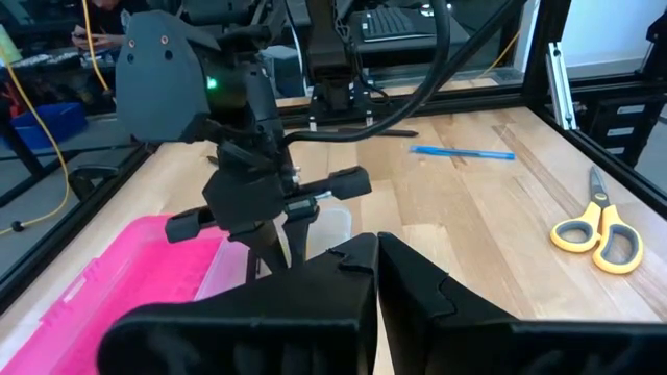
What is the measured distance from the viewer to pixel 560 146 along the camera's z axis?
0.502 metres

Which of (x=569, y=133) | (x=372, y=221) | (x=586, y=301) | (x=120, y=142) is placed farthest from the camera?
(x=120, y=142)

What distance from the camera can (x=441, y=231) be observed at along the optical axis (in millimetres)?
384

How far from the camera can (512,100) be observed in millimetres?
627

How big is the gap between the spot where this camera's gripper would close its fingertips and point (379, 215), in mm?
311

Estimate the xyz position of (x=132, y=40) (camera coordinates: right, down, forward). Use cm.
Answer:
(-12.0, -8.9, 19.8)

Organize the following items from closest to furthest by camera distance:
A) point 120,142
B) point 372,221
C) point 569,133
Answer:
point 372,221
point 569,133
point 120,142

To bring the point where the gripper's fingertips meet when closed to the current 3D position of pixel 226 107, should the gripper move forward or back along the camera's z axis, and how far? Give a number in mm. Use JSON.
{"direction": "forward", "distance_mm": 120}

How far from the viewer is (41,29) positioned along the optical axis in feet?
7.646

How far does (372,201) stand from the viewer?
1.452ft

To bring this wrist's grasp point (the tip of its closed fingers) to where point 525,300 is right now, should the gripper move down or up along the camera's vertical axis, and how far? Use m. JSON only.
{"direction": "down", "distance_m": 0.080}

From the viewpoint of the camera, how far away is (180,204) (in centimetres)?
48.0

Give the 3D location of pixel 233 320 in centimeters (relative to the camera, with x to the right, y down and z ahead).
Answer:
(-1.1, 1.4, 3.6)

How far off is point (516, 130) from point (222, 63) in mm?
499

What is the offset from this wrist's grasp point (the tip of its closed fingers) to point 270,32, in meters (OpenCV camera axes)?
(-0.059, -0.137, 0.141)

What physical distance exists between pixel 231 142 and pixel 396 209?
24.5 cm

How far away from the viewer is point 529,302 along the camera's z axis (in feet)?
0.978

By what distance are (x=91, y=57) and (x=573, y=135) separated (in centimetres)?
191.4

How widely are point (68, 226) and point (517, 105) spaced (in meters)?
0.749

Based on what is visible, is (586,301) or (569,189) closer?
(586,301)

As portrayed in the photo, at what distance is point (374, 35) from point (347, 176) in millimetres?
688

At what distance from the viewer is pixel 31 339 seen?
0.920ft

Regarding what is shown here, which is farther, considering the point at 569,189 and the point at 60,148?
the point at 60,148

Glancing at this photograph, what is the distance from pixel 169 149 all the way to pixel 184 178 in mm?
130

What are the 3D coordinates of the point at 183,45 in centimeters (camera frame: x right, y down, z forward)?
(-8.7, -8.3, 19.2)

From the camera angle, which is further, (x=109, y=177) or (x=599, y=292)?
(x=109, y=177)

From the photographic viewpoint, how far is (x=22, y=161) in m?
2.414
